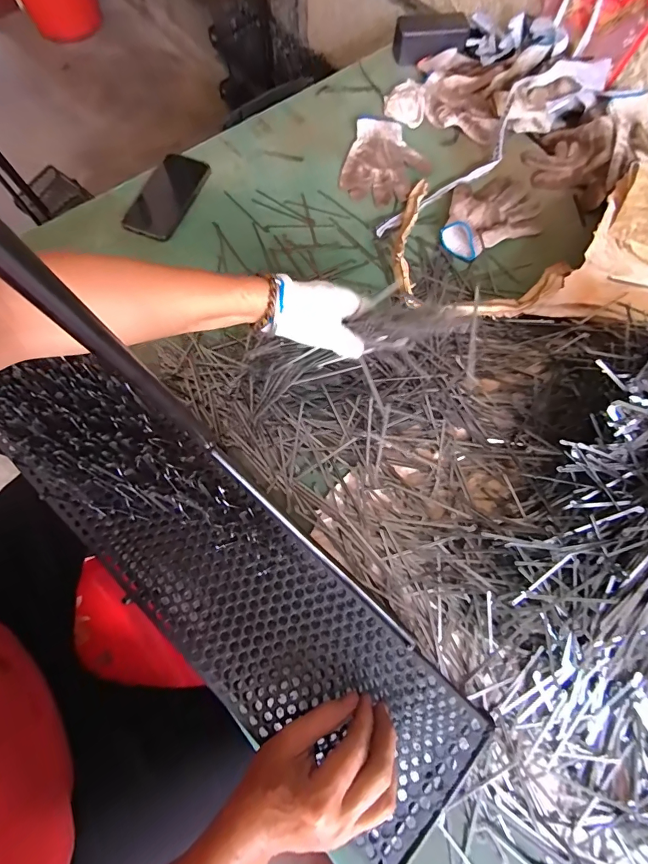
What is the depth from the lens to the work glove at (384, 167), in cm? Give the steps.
Edge pixels: (340, 169), (429, 169)
Real size across the view ≈ 14.9 cm
Size in the image = 429 − 340 = 89 px
Focal length ≈ 390 px
Distance = focal length × real size ÷ size in the image = 390 × 14.9 ÷ 89 = 65.3 cm
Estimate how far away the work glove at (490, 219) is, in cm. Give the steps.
Edge pixels: (440, 231), (540, 230)
Real size across the view ≈ 15.7 cm
Size in the image = √((540 − 440)² + (231 − 230)²) = 100 px
Distance = focal length × real size ÷ size in the image = 390 × 15.7 ÷ 100 = 61.2 cm
